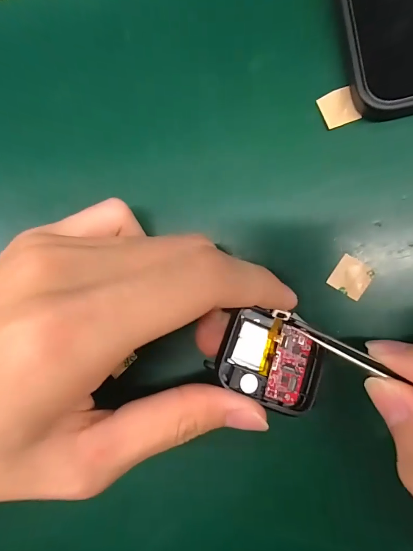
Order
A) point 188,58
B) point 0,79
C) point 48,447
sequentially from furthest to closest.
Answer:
point 188,58
point 0,79
point 48,447

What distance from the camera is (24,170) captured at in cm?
33.6

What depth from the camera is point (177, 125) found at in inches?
18.78

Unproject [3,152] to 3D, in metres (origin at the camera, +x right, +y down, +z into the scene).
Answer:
(-0.197, -0.120, 0.312)

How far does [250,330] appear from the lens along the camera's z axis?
0.424 feet

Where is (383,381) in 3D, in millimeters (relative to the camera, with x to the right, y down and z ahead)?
(61, 37, 111)

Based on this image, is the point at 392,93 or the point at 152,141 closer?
the point at 392,93

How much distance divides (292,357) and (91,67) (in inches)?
16.57

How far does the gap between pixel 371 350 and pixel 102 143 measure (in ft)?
1.347

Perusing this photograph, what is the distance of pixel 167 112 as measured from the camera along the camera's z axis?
1.529ft

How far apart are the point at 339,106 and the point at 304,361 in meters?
0.111

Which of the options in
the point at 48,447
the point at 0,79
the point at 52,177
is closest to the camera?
the point at 48,447

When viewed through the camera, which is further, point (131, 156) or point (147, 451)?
point (131, 156)

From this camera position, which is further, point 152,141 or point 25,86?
point 152,141

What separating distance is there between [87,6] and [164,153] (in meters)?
0.182

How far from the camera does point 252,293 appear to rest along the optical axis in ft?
0.345

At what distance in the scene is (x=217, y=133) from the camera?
49.5cm

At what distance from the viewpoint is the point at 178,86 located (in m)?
0.462

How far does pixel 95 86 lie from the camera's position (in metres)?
0.397

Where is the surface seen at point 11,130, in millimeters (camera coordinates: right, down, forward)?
(-193, -143, 318)

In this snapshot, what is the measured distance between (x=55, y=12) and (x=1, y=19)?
0.220 ft

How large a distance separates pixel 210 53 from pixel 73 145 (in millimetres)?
239

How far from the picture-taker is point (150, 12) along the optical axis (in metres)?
0.409
